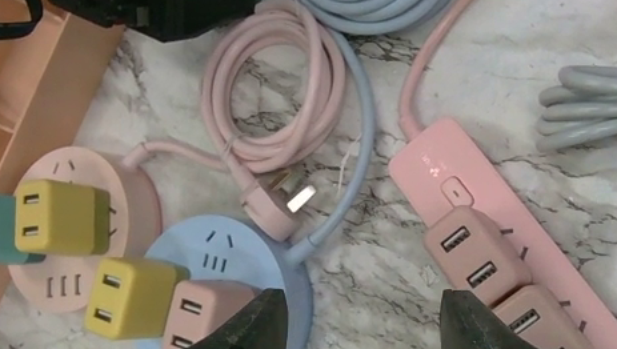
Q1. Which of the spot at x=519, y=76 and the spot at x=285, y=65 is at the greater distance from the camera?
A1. The spot at x=285, y=65.

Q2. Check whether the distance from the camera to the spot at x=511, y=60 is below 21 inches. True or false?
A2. True.

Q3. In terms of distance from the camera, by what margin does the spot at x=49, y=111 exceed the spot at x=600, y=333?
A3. 7.4 inches.

